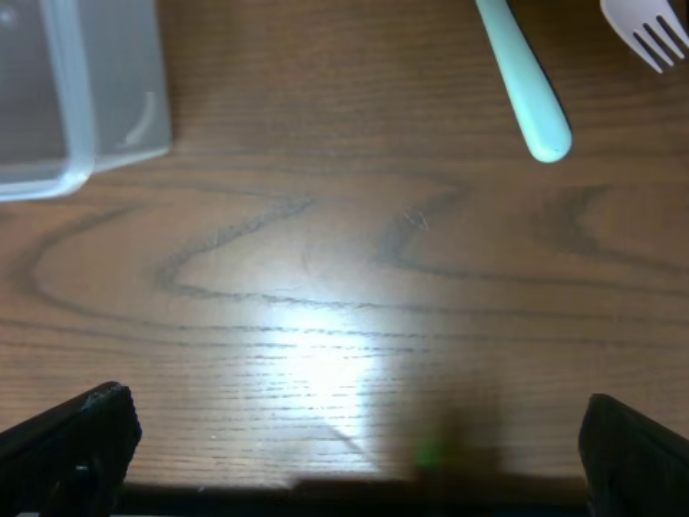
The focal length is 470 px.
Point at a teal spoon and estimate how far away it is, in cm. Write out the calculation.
Location: (538, 114)
Edges: (505, 85), (542, 69)
Apparent span = sqrt((542 - 505)^2 + (85 - 69)^2) = 40 px
Real span: about 2.0 cm
Depth = focal length * real span / apparent span = 470 * 2.0 / 40 = 23.5 cm
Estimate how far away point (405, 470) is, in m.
0.306
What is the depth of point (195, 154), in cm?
26.4
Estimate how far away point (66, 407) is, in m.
0.080
